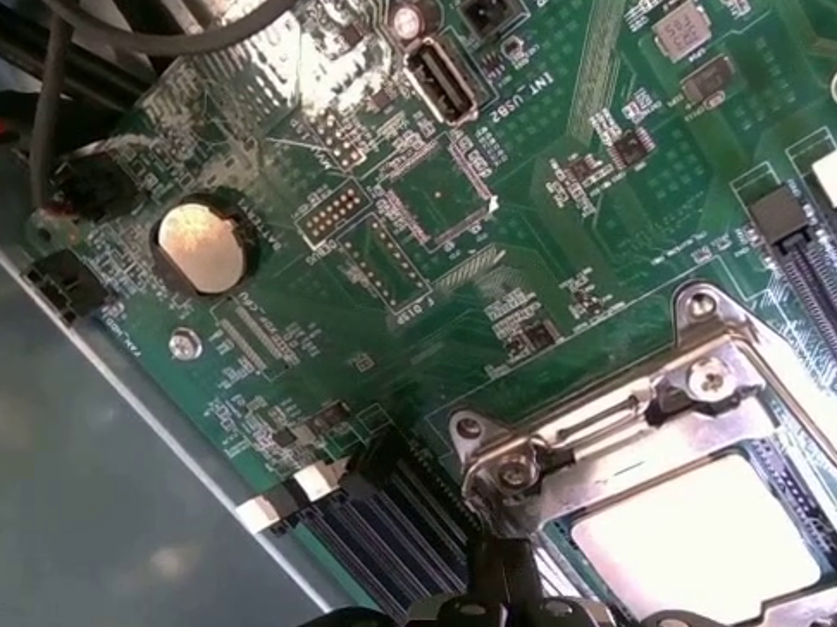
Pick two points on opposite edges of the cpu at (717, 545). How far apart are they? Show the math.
True size ≈ 4.2 cm
Opposite edges: (613, 591), (788, 515)
Size in pixels = √((788 - 613)² + (591 - 515)²) = 191 px
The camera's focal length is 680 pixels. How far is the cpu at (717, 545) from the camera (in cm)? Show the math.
Distance from the camera = focal length × true size / size in pixels = 680 × 4.2 / 191 = 15.0 cm
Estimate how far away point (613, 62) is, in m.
0.115
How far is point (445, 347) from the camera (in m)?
0.147
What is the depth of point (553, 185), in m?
0.127
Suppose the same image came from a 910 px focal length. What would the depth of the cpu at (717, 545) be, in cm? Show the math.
Distance from the camera = focal length × true size / size in pixels = 910 × 4.2 / 191 = 20.0 cm
